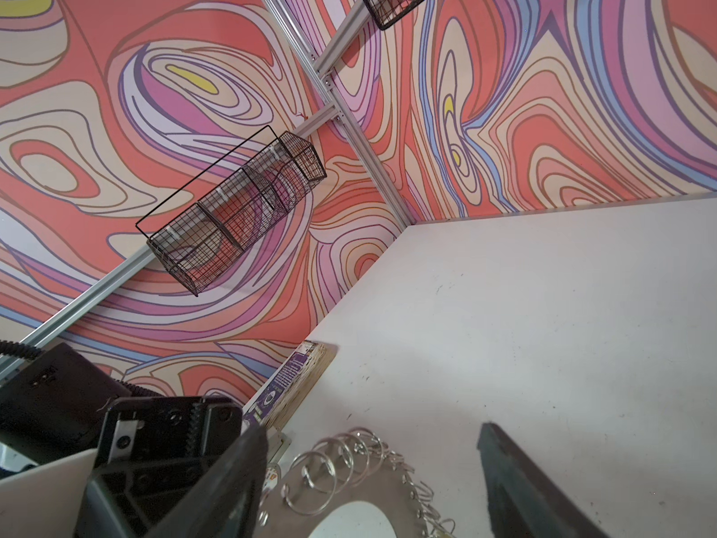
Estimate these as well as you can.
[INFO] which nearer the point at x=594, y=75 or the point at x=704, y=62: The point at x=704, y=62.
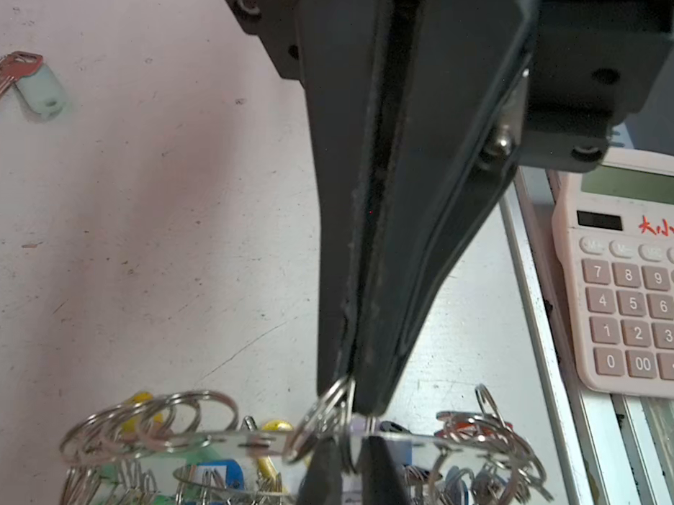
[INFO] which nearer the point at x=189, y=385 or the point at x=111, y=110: The point at x=189, y=385.
